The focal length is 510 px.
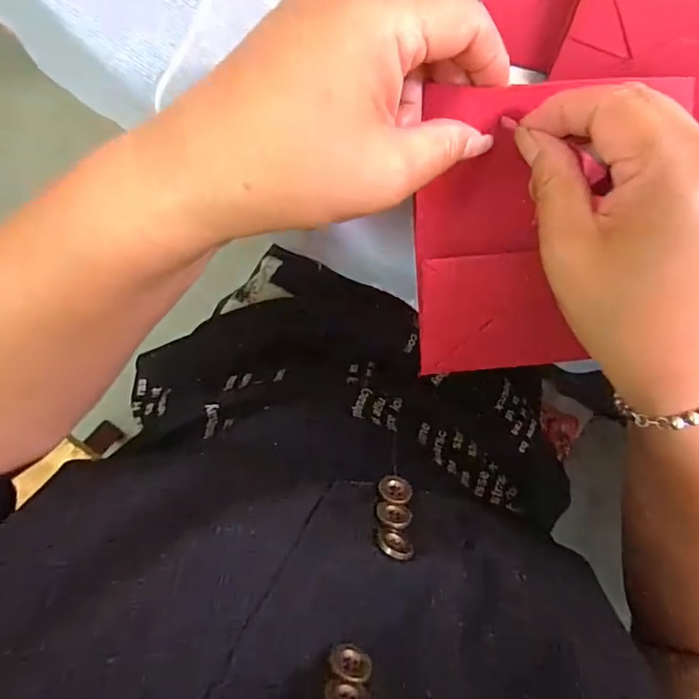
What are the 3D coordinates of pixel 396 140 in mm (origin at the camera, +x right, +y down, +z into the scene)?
(16, -69, 157)

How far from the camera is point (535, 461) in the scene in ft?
1.436

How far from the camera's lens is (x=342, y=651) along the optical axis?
19.2cm

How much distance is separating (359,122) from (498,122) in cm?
8.0

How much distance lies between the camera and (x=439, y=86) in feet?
0.620

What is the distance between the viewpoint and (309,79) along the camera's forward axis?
5.51 inches

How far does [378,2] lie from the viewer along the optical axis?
13.4 cm

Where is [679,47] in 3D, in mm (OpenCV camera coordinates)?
(155, -142, 197)

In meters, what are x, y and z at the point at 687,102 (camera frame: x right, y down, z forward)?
(0.163, -0.119, 0.205)

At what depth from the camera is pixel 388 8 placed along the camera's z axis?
13.4 cm

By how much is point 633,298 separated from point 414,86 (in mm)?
117

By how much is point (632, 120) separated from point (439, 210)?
91 millimetres

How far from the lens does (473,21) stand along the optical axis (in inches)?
5.87

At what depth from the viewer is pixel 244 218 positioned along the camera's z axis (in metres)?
0.163

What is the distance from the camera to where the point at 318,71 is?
5.46 inches

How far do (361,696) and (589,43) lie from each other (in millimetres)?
271
